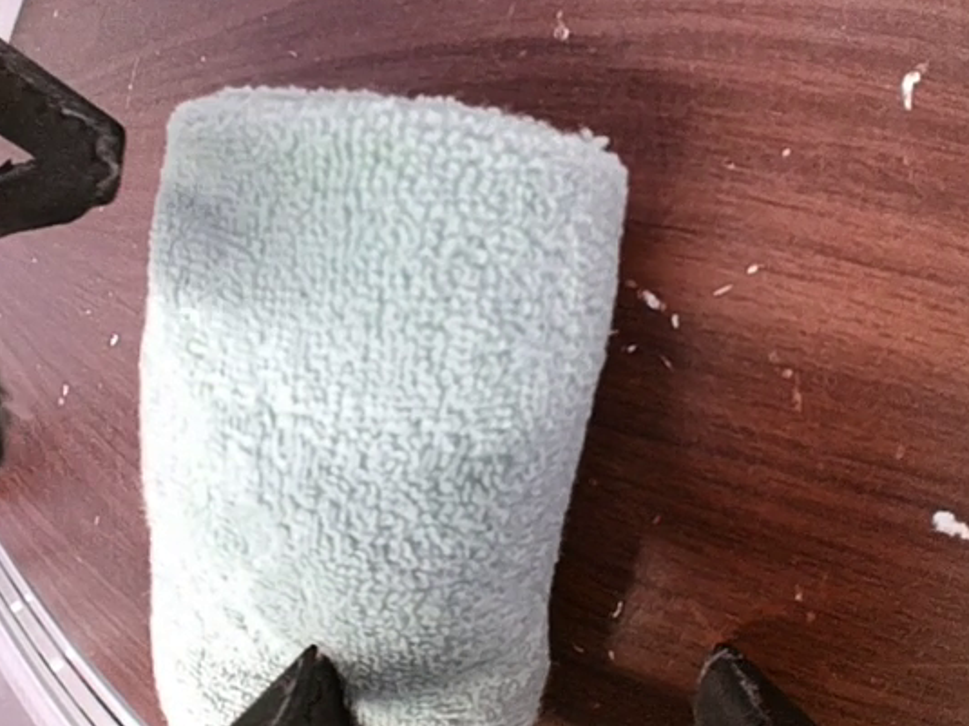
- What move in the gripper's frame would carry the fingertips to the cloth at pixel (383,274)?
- 1.7 centimeters to the left; 6.7 centimeters up; 0.7 centimeters forward
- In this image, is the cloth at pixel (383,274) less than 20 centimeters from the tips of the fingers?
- Yep
